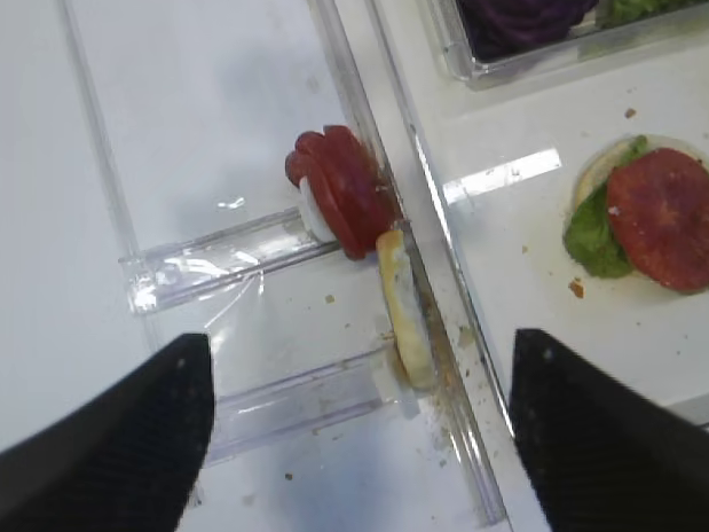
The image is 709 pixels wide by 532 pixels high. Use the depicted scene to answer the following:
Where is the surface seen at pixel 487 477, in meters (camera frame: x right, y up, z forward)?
(0.080, -0.126, 0.344)

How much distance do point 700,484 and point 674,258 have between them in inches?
11.17

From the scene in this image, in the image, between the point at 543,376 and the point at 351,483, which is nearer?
the point at 543,376

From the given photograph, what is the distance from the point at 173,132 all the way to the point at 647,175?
0.957ft

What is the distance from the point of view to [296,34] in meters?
0.372

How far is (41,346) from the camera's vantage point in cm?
36.3

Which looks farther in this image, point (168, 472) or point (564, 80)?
point (564, 80)

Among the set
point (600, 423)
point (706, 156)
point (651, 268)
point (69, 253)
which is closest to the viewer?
point (600, 423)

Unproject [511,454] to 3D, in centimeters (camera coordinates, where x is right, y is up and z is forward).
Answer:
(9.4, -11.3, 34.5)

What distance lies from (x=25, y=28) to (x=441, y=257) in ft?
1.056

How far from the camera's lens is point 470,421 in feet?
1.137

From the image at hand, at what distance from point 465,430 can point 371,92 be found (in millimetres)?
222

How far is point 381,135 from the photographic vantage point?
0.362m

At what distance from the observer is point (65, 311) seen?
1.193ft

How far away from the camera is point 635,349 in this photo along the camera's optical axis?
1.125 ft

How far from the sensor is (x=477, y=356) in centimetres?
35.0

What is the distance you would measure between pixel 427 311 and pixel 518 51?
0.173 meters

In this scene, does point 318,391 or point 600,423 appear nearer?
point 600,423

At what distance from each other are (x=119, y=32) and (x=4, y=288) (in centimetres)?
18.5

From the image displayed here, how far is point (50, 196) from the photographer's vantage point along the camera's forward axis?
0.370 meters

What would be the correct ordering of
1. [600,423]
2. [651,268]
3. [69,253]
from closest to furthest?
[600,423], [651,268], [69,253]

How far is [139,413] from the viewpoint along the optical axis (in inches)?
3.42

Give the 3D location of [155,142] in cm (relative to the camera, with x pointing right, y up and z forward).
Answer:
(-13.2, 8.1, 37.0)
